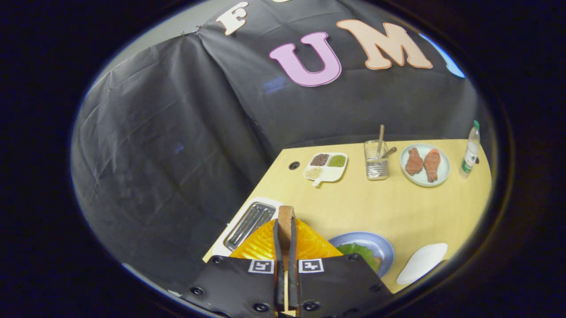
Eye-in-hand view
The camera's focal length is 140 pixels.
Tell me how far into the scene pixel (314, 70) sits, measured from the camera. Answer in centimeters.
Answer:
48.2 centimeters
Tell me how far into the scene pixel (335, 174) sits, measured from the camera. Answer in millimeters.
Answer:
487 millimeters
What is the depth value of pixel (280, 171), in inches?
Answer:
26.3 inches
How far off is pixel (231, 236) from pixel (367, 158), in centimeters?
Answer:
42.1 centimeters
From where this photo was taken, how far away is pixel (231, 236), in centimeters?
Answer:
25.6 centimeters
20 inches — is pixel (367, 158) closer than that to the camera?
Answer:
yep
